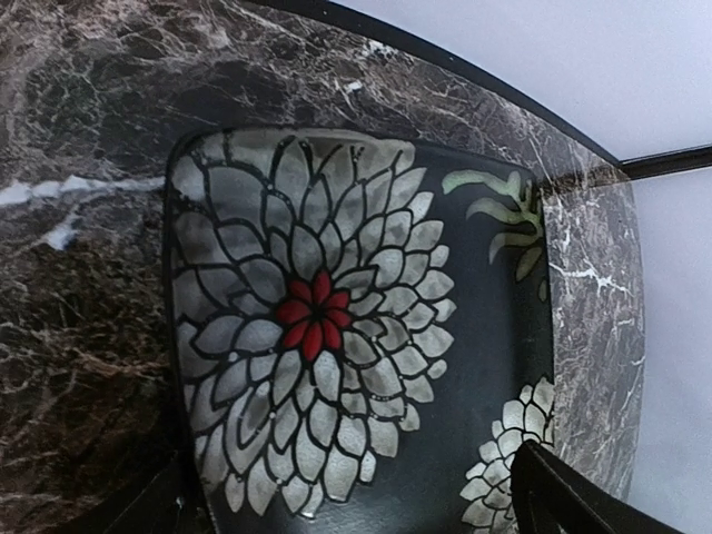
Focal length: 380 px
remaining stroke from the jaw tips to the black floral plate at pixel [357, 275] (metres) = 0.058
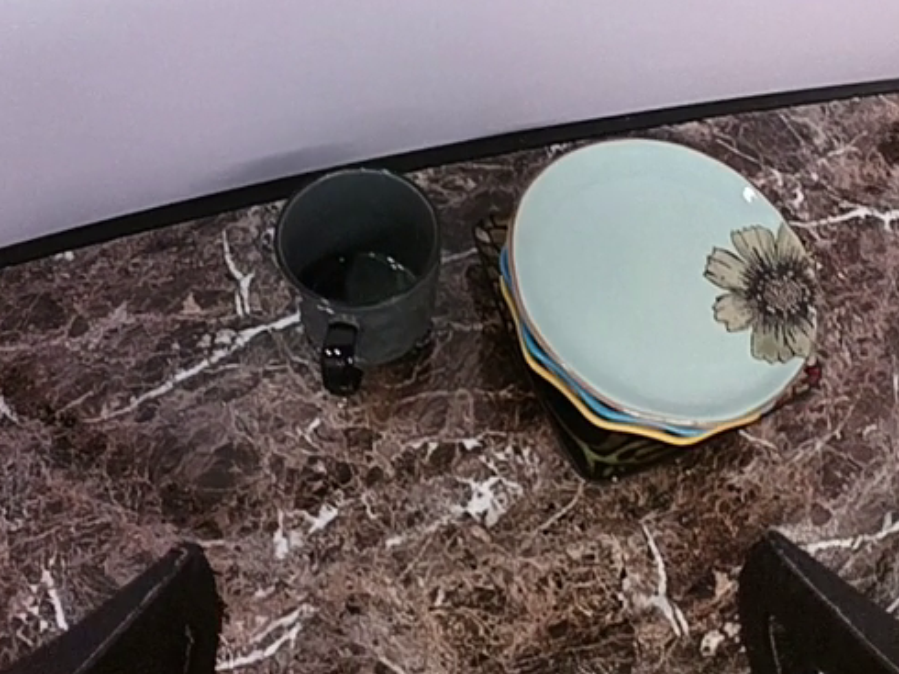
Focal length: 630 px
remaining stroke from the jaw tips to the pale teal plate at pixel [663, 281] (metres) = 0.262
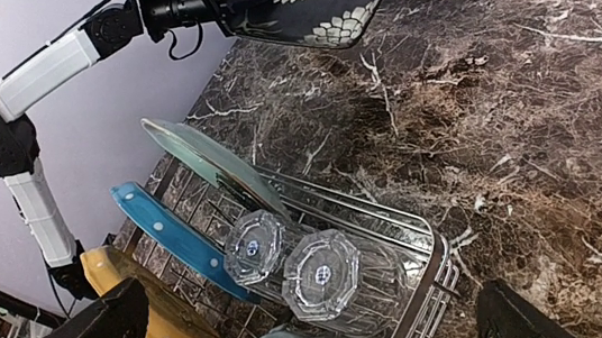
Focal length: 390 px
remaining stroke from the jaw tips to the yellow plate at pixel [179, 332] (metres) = 0.114
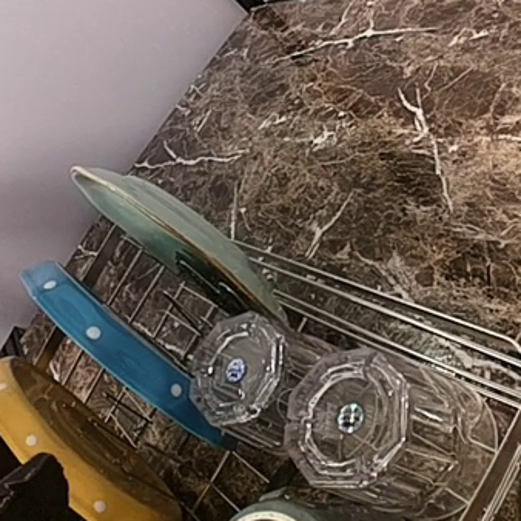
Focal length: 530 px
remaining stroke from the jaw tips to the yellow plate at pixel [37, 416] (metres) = 0.143
